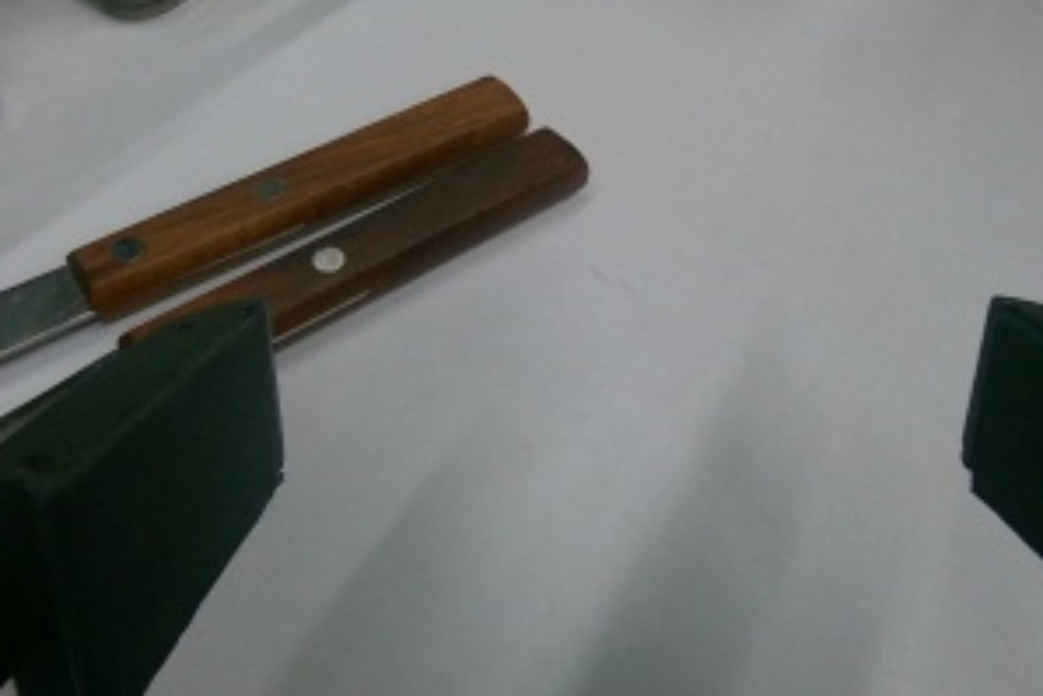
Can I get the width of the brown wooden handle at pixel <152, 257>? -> The brown wooden handle at pixel <152, 257>: about 1.5 cm.
